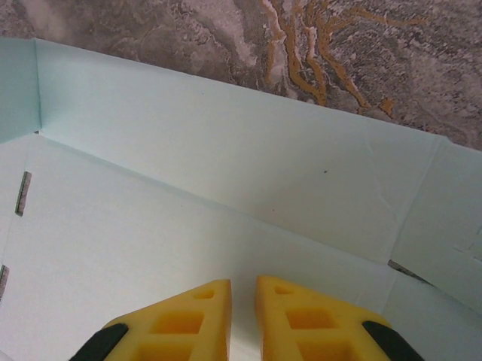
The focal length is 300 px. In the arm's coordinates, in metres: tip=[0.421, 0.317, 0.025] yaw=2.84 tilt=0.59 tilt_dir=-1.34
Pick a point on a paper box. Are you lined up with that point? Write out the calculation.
Paper box: at (176, 180)
Where the gripper would land: (249, 287)
Error right in the image ≈ -0.026 m
Error up in the image ≈ 0.036 m
Image right, in the arm's axes = (cos(yaw), sin(yaw)) = (cos(2.84), sin(2.84)) = (-0.955, 0.297)
Image up, in the arm's axes = (-sin(yaw), cos(yaw)) = (-0.297, -0.955)
Move = error right × image right + error up × image up = -0.026 × (-0.955, 0.297) + 0.036 × (-0.297, -0.955) = (0.014, -0.042) m
New position = tip + move = (0.421, 0.317) + (0.014, -0.042) = (0.435, 0.275) m
Distance to move = √(0.014² + (-0.042)²) = 0.044 m
Lined up (within 0.02 m)? 0.044 ≥ 0.02, so no
